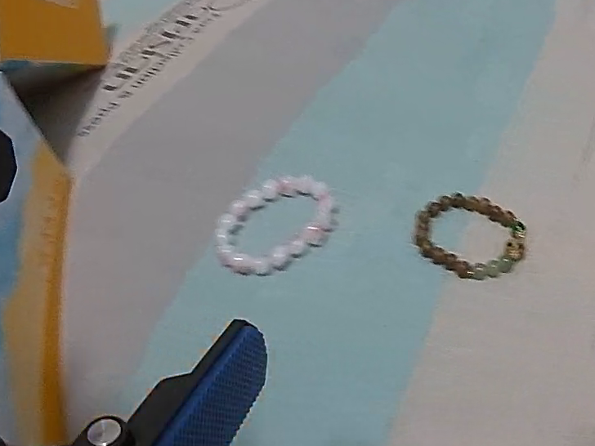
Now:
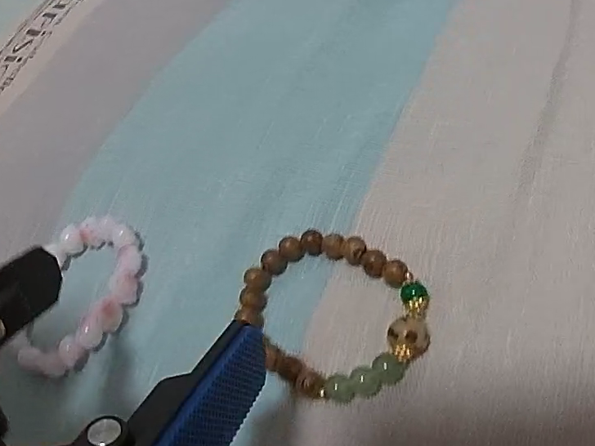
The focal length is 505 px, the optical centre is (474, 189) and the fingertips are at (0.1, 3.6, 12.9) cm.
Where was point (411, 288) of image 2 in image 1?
[516, 226]
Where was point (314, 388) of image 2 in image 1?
[464, 270]
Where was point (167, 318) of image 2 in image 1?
[361, 238]
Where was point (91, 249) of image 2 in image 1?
[287, 197]
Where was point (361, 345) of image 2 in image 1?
[489, 252]
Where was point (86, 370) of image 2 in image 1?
[288, 270]
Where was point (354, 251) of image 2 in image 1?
[483, 206]
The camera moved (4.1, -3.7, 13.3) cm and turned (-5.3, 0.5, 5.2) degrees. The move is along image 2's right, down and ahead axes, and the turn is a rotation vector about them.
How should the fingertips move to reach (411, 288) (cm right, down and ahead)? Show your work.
In image 1: (516, 226)
Lens distortion: small
Without the rotation = (516, 226) rotated by (5.3, -0.5, -5.2) degrees = (513, 176)
Shift in y = 176 - 288 = -112 px
Pixels from centre = 176 - 189 = -13 px
Depth = (focal length * move down - pixels from centre * move ahead) / shift = (505 * (-3.7) - (-13) * 13.3) / (-112) = (-1868.5 - (-172.9)) / (-112) = -1695.6 / (-112) = 15.1 cm
Right of the camera = (x - centre x) * depth / focal length = (411 - 474) * 15.1 / 505 = -1.9 cm
Down from the camera = (y - centre y) * depth / focal length = (288 - 189) * 15.1 / 505 = 3.0 cm
From the fingertips = (right, down, depth) - fingertips = (-1.9, 3.0, 15.1) - (0.1, 3.6, 12.9) = (-2.0, -0.6, 2.2) cm
Would closing now pinch that exact spot? no
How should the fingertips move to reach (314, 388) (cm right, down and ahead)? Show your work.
In image 1: (464, 270)
Lens distortion: too large to triangulate
Estimated depth: about 13.0 cm
Right of the camera: about -4.5 cm
Down from the camera: about 5.7 cm
From the fingertips = (right, down, depth) - fingertips = (-4.5, 5.7, 13.0) - (0.1, 3.6, 12.9) = (-4.6, 2.1, 0.1) cm
Would closing now pinch that exact spot? no
